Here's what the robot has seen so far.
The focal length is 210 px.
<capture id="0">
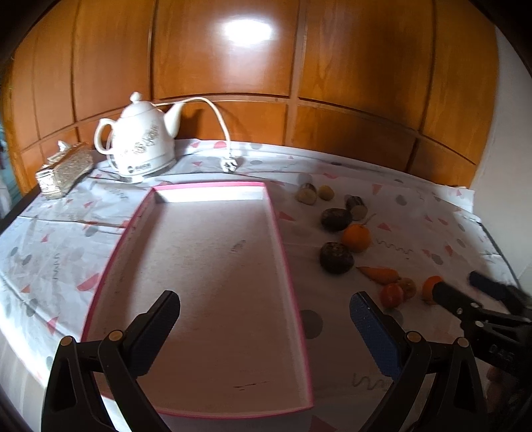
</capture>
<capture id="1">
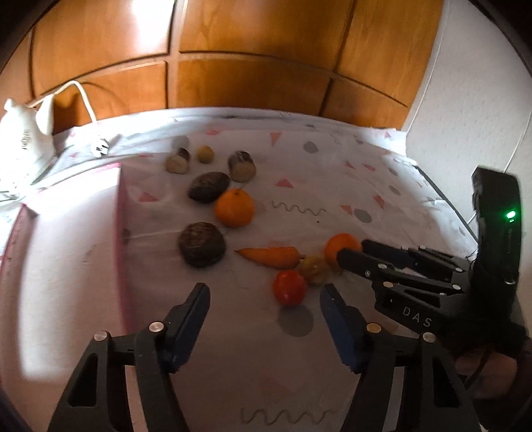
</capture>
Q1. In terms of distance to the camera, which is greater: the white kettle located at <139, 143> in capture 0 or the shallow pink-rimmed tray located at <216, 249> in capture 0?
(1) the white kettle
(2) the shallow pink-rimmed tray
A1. 1

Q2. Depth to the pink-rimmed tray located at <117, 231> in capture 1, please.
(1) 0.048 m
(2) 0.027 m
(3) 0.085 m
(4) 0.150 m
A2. 4

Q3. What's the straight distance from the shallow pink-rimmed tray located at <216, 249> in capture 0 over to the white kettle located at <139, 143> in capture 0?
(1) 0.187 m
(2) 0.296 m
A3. 2

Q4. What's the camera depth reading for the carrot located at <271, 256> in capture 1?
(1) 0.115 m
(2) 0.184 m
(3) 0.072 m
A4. 2

